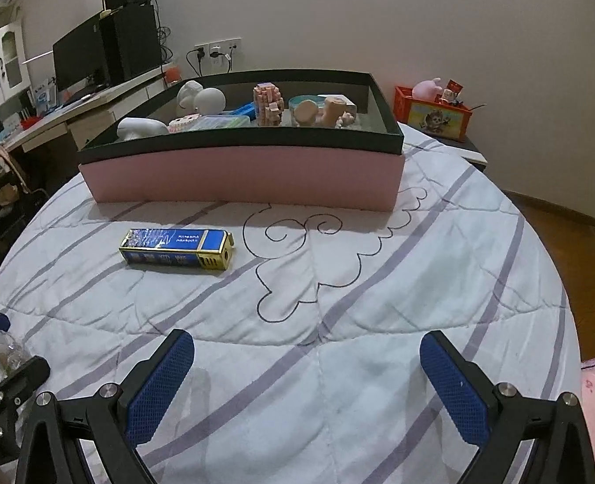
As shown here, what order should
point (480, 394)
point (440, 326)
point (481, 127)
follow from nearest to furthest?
point (480, 394), point (440, 326), point (481, 127)

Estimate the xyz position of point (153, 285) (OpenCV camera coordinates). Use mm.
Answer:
(-90, 26, 150)

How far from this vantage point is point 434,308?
0.427 feet

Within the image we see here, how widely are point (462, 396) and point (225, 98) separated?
38.9 centimetres

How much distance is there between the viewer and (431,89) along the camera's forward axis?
92.3 centimetres

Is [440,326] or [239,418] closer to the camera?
[239,418]

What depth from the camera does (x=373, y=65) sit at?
1037mm

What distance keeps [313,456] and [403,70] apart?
54.78 inches

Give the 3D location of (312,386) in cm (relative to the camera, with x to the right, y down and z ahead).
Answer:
(0.6, 6.4, 10.8)

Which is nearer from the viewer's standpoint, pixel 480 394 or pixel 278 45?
pixel 480 394

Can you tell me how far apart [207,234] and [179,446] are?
0.395 ft

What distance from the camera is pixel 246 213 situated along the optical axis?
0.19 metres

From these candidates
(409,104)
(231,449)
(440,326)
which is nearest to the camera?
(231,449)

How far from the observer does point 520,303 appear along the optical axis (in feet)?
0.41

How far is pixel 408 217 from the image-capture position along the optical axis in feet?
0.60

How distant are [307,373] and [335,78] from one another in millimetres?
357

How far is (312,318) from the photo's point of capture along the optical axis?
0.13m

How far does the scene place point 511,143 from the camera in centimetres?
111.8

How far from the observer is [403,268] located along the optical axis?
0.495 feet

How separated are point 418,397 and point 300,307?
0.07 m

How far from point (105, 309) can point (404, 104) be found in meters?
1.18

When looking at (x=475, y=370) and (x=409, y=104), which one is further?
(x=409, y=104)

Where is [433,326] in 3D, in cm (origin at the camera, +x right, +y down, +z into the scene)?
(7.0, 4.3, 12.3)
